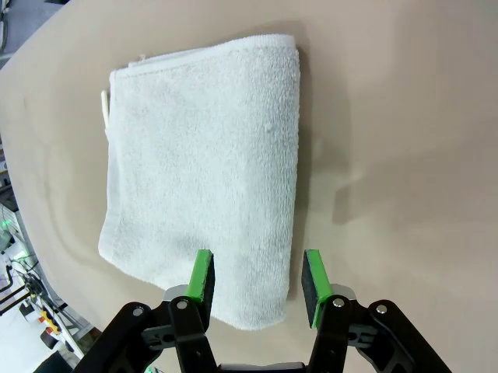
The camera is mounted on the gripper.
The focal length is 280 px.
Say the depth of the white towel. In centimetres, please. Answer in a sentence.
The depth at the white towel is 18.6cm.
